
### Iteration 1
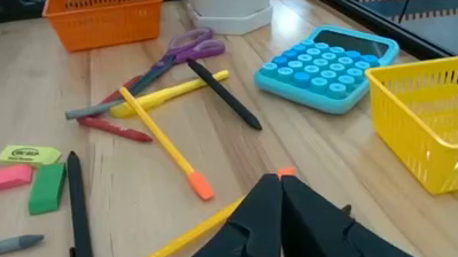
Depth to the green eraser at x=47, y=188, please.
approximately 11.2 in

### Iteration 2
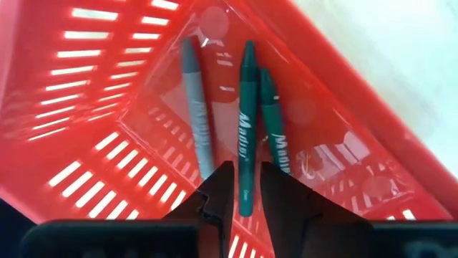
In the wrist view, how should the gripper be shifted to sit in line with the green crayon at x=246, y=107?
0.1 in to the left, 1.3 in up
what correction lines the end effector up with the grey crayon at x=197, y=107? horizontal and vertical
0.9 in to the left, 1.2 in up

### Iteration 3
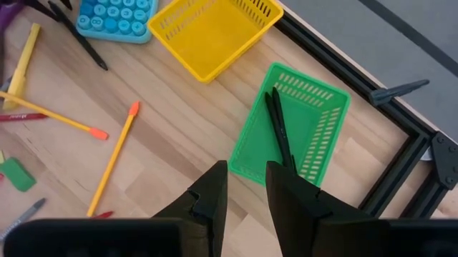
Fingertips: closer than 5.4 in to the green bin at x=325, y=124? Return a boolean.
false

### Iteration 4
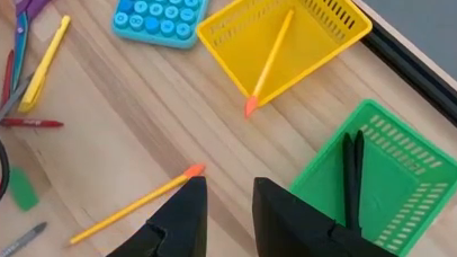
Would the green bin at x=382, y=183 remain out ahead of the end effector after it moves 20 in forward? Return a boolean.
false
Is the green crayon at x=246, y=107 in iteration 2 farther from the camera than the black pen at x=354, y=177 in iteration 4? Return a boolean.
false
